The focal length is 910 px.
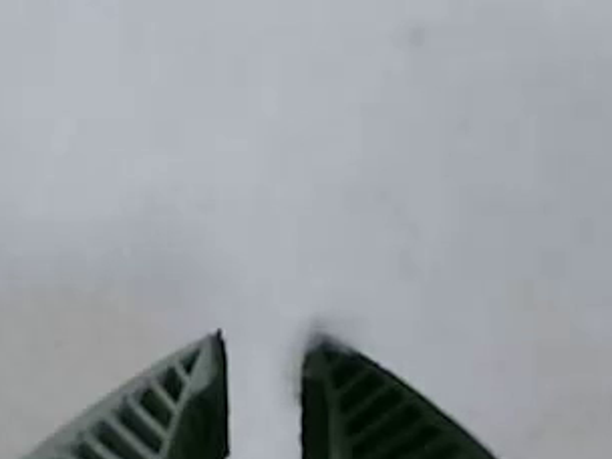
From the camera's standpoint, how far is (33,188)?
16.6 cm

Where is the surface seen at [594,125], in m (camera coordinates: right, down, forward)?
(0.056, -0.020, 0.180)

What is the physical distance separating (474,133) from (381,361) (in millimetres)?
47

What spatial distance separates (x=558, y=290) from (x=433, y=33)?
55 millimetres

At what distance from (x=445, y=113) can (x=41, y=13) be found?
8.1 centimetres

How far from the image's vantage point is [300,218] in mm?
170

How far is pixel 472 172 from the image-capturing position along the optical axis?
6.89 inches

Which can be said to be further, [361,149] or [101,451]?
[361,149]

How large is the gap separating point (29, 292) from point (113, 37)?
0.051 m

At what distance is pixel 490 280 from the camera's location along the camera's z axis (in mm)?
171

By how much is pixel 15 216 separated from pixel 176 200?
29mm

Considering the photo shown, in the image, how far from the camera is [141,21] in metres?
0.175

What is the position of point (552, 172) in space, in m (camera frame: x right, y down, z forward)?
(0.047, -0.011, 0.177)

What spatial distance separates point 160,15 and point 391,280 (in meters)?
0.068

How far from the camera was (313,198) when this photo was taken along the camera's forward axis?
171 mm

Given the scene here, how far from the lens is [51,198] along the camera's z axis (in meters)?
0.166

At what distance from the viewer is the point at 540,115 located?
0.179 metres

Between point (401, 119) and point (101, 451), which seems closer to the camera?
point (101, 451)

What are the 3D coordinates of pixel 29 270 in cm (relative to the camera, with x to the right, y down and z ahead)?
(-5.0, 0.7, 16.3)

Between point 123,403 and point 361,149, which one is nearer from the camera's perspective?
point 123,403

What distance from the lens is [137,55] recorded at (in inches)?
6.83
